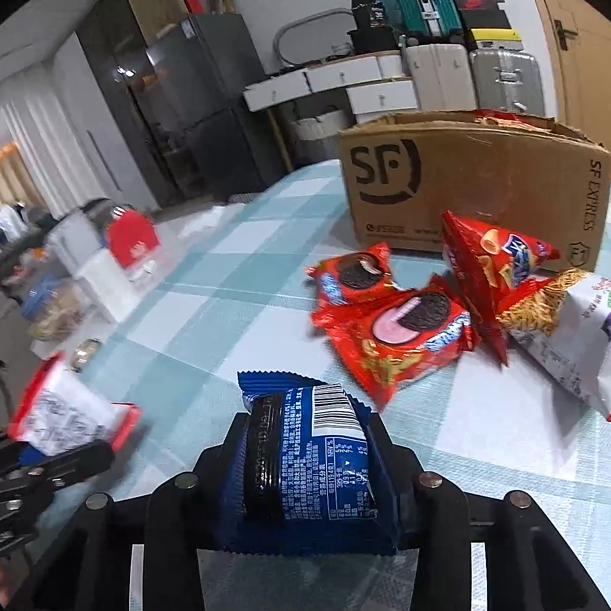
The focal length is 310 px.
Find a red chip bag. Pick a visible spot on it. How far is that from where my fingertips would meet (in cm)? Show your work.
Where the fingertips would meet: pixel (307, 430), depth ≈ 12.9 cm
Red chip bag: pixel (352, 279), depth ≈ 20.5 cm
Forward = object depth - fingertip depth = 20.5 - 12.9 = 7.6 cm
Right of the fingertips ≈ 3.1 cm
Down from the fingertips ≈ -8.0 cm
Distance = sqrt(forward^2 + right^2 + down^2) = sqrt(7.6^2 + 3.1^2 + (-8.0)^2) = 11.5 cm
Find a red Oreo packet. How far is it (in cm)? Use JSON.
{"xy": [414, 332], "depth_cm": 16.0}
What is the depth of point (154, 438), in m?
0.193
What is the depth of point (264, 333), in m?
0.233
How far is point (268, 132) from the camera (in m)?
1.821
